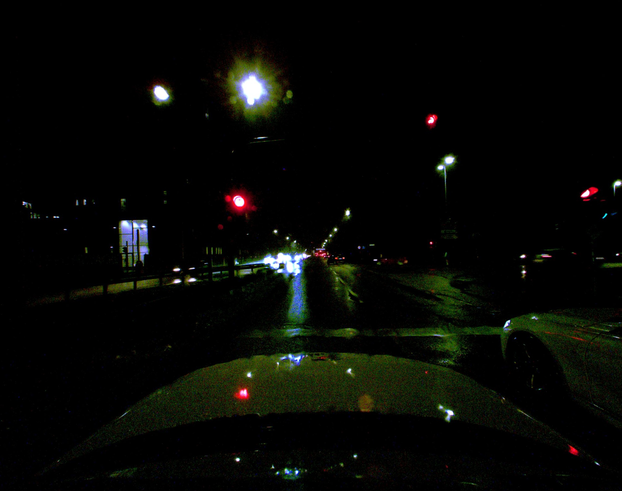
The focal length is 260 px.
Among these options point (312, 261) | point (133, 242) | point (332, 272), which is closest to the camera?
point (332, 272)

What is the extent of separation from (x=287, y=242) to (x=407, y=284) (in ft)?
102

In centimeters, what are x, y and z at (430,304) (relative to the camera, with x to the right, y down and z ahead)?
(357, 174, 761)

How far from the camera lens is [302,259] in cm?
4239

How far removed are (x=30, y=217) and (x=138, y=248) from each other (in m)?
30.5

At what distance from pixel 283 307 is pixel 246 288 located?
9.87 ft

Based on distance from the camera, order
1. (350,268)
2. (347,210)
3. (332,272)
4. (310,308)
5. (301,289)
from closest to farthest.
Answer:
(310,308), (301,289), (332,272), (350,268), (347,210)

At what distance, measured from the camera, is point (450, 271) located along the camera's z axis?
19285mm

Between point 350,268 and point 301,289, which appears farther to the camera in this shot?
point 350,268

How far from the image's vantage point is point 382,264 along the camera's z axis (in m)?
32.3

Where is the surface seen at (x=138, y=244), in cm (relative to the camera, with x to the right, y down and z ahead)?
(-1889, -10, 2895)

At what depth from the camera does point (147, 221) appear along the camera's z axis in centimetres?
4331

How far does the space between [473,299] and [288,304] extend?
20.0 ft

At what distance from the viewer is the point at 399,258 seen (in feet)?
104

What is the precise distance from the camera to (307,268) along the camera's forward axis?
4233cm

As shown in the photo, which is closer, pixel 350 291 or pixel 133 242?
pixel 350 291

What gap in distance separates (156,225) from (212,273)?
1430 inches

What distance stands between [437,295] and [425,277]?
22.5ft

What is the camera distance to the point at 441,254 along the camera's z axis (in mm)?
46190

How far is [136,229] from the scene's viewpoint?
2889 cm

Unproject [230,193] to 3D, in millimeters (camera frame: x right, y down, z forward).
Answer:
(-2720, -1753, 9031)

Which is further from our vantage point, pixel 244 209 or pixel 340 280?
pixel 340 280

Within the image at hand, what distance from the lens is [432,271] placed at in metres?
19.3
